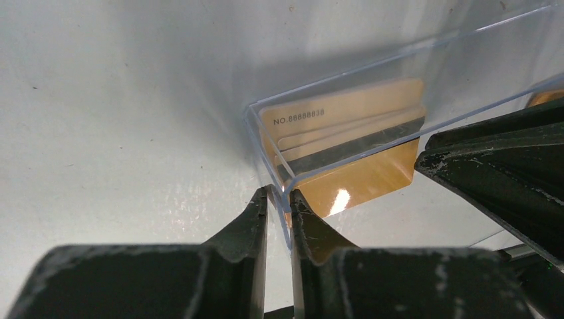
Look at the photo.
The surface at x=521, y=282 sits 39.4 centimeters from the camera.
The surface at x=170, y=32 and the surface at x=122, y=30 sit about 1.6 centimeters from each other.
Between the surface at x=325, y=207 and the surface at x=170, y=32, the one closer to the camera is the surface at x=170, y=32.
